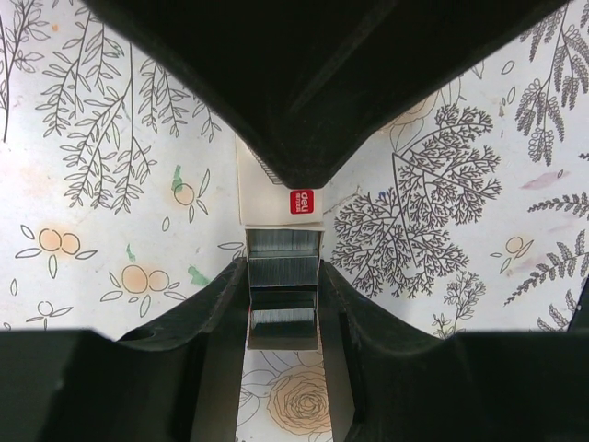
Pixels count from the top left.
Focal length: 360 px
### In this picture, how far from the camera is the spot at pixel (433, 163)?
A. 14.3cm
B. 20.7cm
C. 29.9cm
A. 14.3cm

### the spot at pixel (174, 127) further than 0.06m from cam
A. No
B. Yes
B. Yes

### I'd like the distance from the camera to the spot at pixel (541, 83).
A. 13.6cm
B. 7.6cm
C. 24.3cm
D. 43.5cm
A. 13.6cm

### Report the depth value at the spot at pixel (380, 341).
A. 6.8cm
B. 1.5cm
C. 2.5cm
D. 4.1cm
A. 6.8cm

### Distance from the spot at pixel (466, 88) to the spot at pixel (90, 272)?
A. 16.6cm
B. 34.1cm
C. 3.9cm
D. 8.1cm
A. 16.6cm

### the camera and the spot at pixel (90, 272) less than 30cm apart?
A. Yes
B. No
A. Yes

